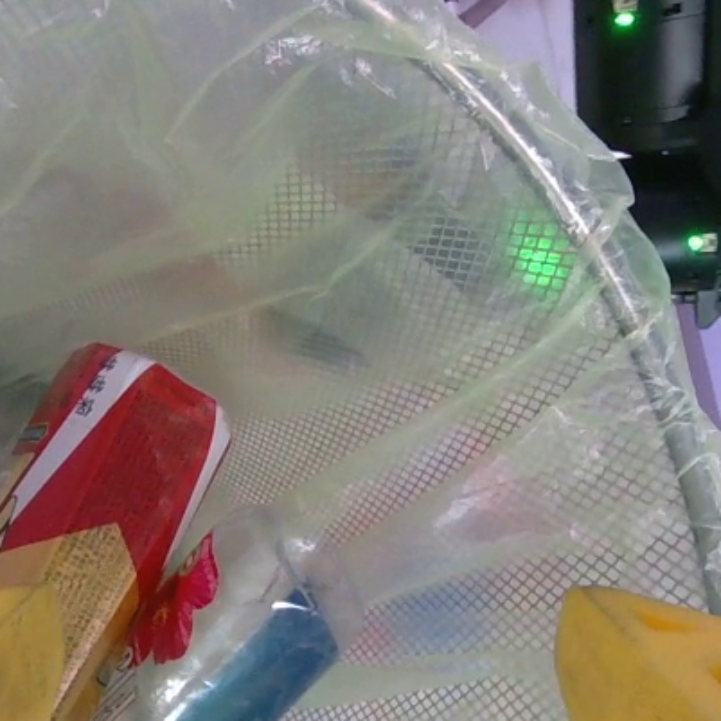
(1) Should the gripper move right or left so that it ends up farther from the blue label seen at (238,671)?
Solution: right
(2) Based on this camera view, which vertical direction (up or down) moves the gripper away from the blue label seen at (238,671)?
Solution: up
